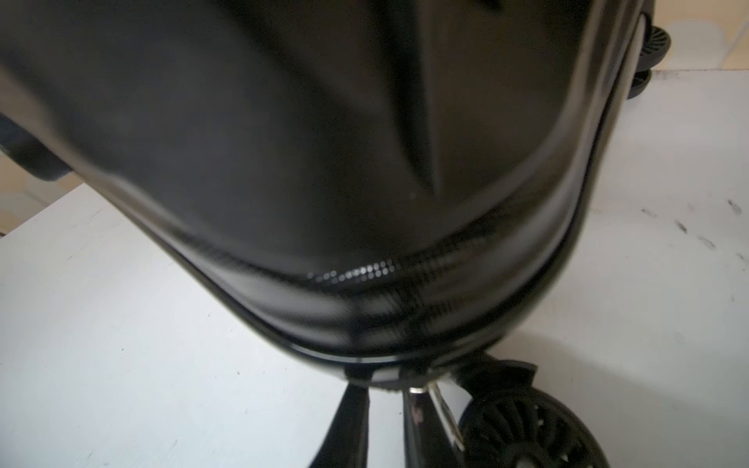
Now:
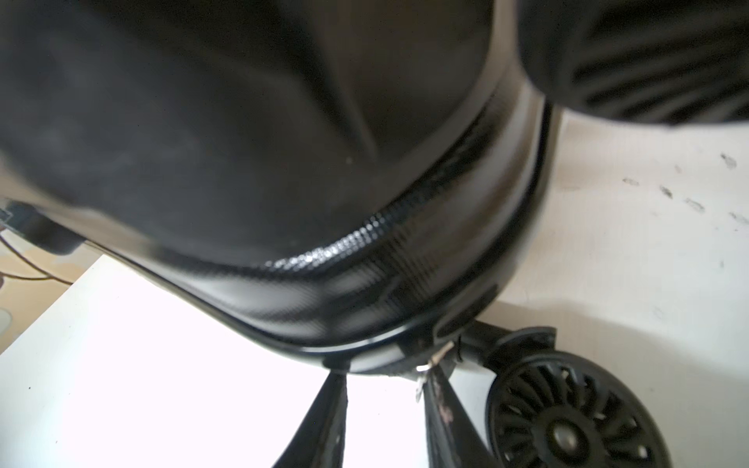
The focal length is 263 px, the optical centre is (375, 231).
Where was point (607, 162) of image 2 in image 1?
[628, 191]
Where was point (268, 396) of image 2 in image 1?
[272, 380]
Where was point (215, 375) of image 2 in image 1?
[207, 351]
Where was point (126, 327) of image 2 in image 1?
[88, 287]
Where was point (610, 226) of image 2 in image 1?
[632, 251]
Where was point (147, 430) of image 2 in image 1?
[118, 406]
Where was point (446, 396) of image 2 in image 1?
on the gripper
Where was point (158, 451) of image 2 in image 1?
[134, 430]
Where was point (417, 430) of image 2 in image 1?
hidden
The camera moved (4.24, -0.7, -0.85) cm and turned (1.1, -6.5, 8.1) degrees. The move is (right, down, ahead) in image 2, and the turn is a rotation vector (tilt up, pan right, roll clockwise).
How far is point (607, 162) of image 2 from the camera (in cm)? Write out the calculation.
Same point in image 1: (628, 191)
Lens distortion: small
Without the rotation = (628, 191) rotated by (-1.1, 6.5, -8.1) degrees = (682, 150)
Parallax in x = 682 - 607 = 75 px
Pixels from centre = 682 - 375 = 307 px
Depth = (focal length × move right - pixels from centre × move ahead) / parallax = (263 × 4.24 - 307 × (-0.85)) / 75 = (1115.12 - (-260.95)) / 75 = 1376.07 / 75 = 18.3 cm
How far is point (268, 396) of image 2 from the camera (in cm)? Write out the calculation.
Same point in image 1: (272, 380)
Lens distortion: small, but non-square pixels can throw off triangulation
Depth ≈ 18.9 cm
